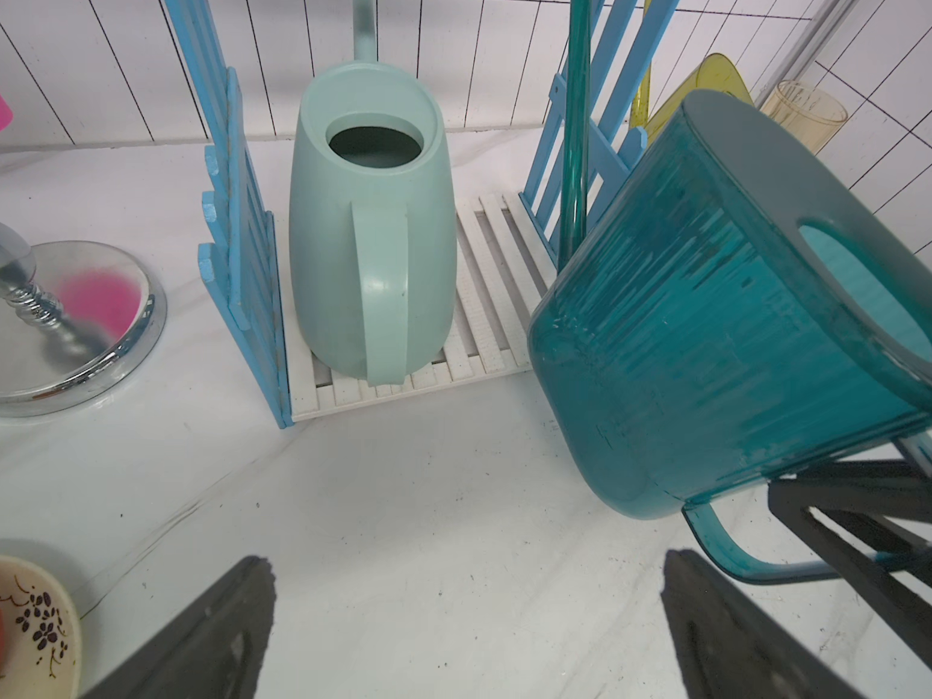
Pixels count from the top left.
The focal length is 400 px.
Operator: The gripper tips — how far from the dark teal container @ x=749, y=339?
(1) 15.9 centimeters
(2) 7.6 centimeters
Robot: 1
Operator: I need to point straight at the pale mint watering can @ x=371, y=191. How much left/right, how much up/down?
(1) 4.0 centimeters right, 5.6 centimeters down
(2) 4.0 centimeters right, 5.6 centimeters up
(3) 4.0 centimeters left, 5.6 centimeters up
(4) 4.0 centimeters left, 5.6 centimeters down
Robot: 3
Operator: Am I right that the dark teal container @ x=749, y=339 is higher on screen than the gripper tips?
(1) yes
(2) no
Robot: 1
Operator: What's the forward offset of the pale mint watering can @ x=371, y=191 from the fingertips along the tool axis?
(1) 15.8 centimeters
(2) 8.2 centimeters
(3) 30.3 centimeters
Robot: 1
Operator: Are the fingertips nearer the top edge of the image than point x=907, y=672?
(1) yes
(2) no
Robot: 1
